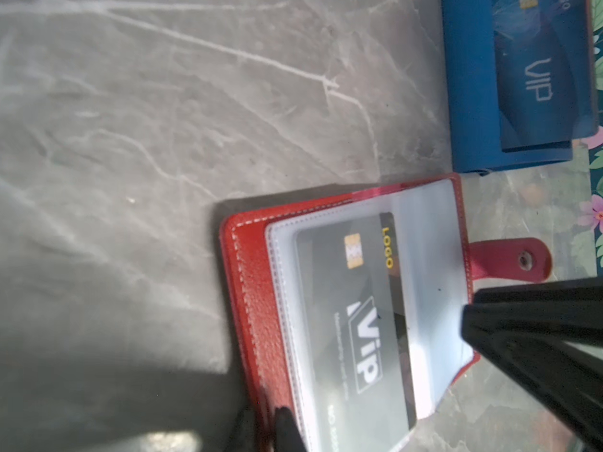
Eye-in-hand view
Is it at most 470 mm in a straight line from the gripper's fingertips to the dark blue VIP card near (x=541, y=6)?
Yes
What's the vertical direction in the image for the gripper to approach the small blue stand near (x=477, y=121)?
Up
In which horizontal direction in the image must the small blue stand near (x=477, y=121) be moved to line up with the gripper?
Left
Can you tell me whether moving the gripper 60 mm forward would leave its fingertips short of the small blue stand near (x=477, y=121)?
Yes
